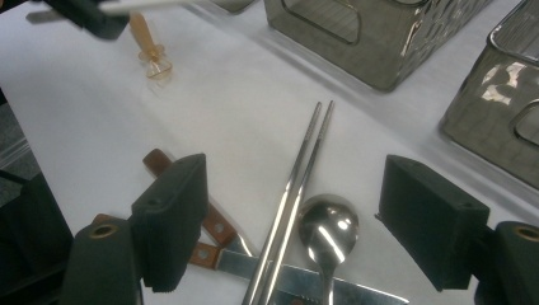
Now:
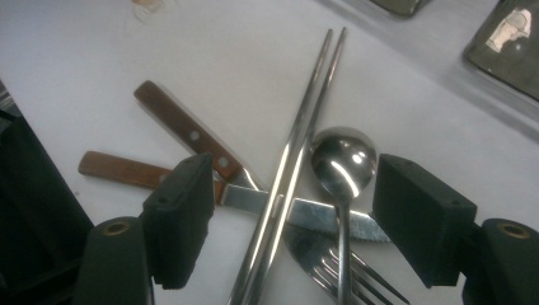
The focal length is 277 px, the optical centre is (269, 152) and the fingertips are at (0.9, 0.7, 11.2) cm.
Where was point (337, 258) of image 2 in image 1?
out of view
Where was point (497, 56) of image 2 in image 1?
[469, 128]
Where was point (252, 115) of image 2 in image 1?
[247, 181]
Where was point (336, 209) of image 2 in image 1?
[321, 276]
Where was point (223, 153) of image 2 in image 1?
[219, 218]
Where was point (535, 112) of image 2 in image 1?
[508, 182]
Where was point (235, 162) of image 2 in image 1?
[230, 227]
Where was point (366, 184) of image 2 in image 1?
[351, 249]
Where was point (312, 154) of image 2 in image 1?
[301, 220]
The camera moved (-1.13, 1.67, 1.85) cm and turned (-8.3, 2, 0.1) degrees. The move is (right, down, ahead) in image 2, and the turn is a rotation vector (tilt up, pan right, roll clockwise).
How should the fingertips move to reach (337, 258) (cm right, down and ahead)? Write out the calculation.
Same point in image 1: out of view, so can't triangulate
Estimated depth ≈ 14.2 cm
Right of the camera = (x − centre x) × depth / focal length = (337 − 269) × 14.2 / 277 = 3.5 cm
Down from the camera = (y − centre y) × depth / focal length = (258 − 152) × 14.2 / 277 = 5.4 cm
From the fingertips = (right, down, depth) − fingertips = (3.5, 5.4, 14.2) − (0.9, 0.7, 11.2) = (2.6, 4.7, 3.0) cm
If I closed now, would that point be between the fingertips? no
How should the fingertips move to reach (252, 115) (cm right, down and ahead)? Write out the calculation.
Same point in image 1: (247, 181)
Lens distortion: small
Without the rotation = (247, 181) rotated by (8.3, -2, -0.1) degrees = (237, 141)
Shift in y = 141 − 115 = 26 px
Pixels from centre = 141 − 152 = -11 px
Depth = (focal length × move down − pixels from centre × move ahead) / shift = (277 × 1.67 − (-11) × 1.85) / 26 = (462.59 − (-20.35)) / 26 = 482.94 / 26 = 18.6 cm
Right of the camera = (x − centre x) × depth / focal length = (252 − 269) × 18.6 / 277 = -1.1 cm
Down from the camera = (y − centre y) × depth / focal length = (115 − 152) × 18.6 / 277 = -2.5 cm
From the fingertips = (right, down, depth) − fingertips = (-1.1, -2.5, 18.6) − (0.9, 0.7, 11.2) = (-2.0, -3.2, 7.4) cm
If I closed now, would that point be between the fingertips? no
